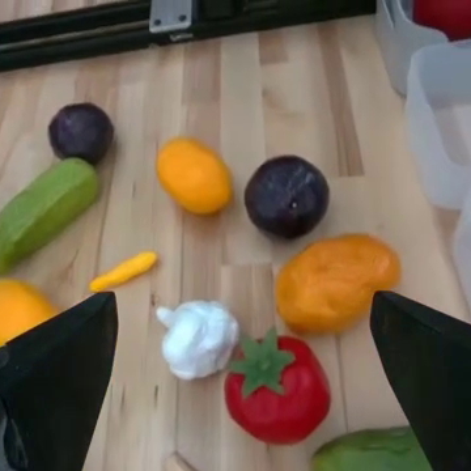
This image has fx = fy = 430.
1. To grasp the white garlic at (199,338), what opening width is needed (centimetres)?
5.8 centimetres
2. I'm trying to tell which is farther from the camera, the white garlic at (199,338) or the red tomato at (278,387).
The white garlic
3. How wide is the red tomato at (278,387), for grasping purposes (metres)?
0.063 metres
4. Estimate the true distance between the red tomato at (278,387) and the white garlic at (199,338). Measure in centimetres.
6.6 centimetres
